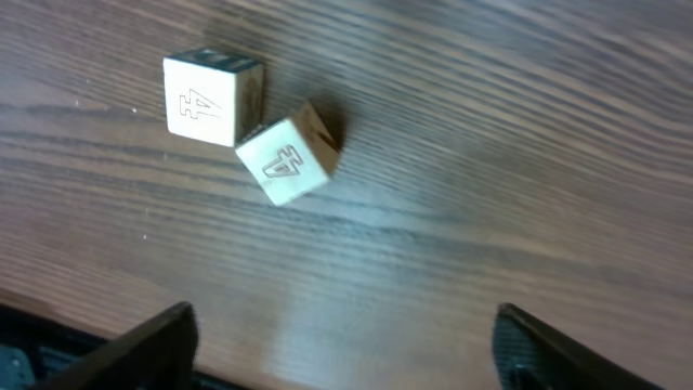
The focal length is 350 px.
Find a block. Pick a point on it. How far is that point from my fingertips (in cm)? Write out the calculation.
Where the fingertips would meet: at (342, 322), depth ~ 9.5 cm
Block: at (212, 79), depth ~ 13.1 cm
Forward = object depth - fingertip depth = 13.1 - 9.5 = 3.6 cm
Right of the fingertips ~ -4.9 cm
Down from the fingertips ~ -7.7 cm
Total distance = sqrt(forward**2 + right**2 + down**2) = sqrt(3.6**2 + (-4.9)**2 + (-7.7)**2) = 9.8 cm
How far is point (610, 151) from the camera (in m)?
0.147
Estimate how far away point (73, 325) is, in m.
0.282
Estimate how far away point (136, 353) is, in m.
0.068
